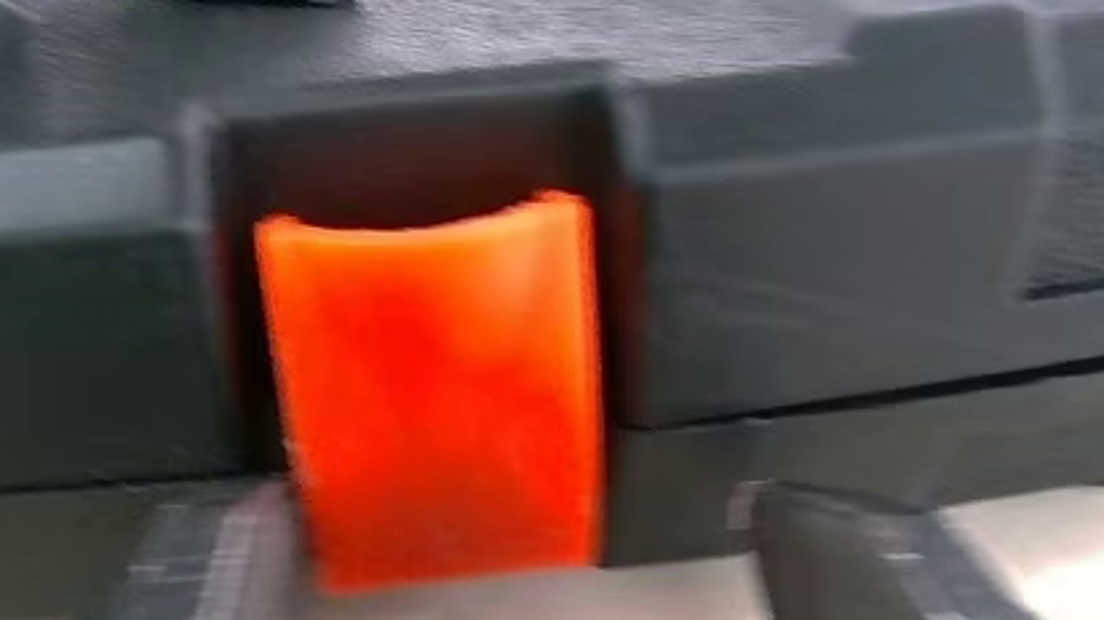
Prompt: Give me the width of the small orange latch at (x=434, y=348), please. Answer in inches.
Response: Approximately 1.1 in.

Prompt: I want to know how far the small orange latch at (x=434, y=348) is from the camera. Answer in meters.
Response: About 0.093 m from the camera.

